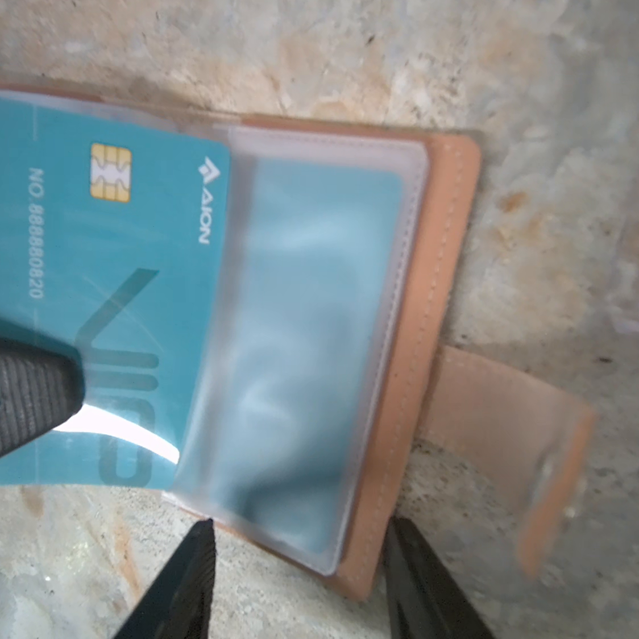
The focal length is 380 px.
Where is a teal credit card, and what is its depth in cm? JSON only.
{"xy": [96, 199], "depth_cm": 8.9}
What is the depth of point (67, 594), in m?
0.14
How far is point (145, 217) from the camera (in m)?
0.09
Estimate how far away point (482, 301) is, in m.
0.09
